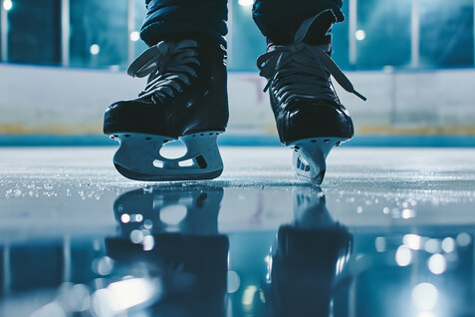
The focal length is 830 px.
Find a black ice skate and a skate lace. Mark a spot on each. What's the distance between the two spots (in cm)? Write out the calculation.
Black ice skate: pixel (309, 96), depth: about 149.1 cm
Skate lace: pixel (303, 70), depth: about 151.8 cm
Offset in the image plane: about 5.1 cm
Depth offset = 151.8 - 149.1 = 2.7 cm
Distance = sqrt(offset in the image plane^2 + depth offset^2) = sqrt(5.1^2 + 2.7^2) = 5.8 cm
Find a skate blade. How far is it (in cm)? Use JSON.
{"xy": [164, 167], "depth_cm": 153.2}
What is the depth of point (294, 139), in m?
1.430
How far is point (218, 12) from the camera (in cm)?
159.3
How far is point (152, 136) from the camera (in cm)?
146.3
